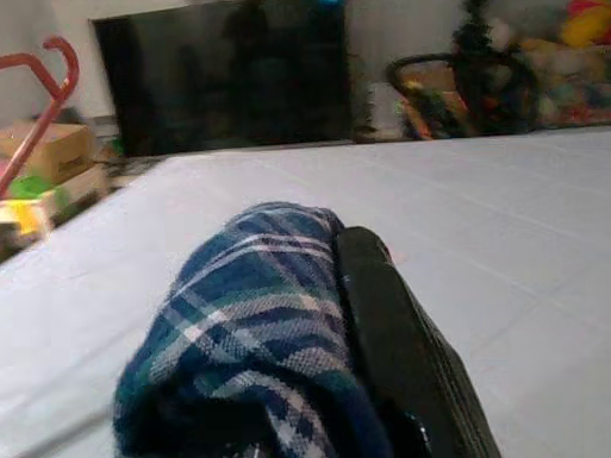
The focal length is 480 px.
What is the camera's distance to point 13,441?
287 millimetres

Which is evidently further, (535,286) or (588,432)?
(535,286)

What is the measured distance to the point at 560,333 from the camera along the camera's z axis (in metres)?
0.346

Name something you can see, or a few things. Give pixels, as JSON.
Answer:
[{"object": "dark television", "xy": [222, 67]}]

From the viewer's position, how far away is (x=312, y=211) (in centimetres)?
9.7

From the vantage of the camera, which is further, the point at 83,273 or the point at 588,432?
the point at 83,273

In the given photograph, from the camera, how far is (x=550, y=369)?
31.3cm

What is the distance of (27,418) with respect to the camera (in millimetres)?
305

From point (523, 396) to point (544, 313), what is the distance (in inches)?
3.75

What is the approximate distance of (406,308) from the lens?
7.0cm

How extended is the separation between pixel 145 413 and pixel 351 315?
0.099ft

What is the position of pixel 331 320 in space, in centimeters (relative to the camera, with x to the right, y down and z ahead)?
(0.3, 1.2, 6.5)

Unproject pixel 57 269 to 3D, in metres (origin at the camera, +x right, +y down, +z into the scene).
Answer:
(-0.267, 0.044, 0.509)

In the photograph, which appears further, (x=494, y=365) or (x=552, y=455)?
(x=494, y=365)

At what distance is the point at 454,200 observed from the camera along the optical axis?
1.914 feet

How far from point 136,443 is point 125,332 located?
0.354m

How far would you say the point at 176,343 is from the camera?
61mm
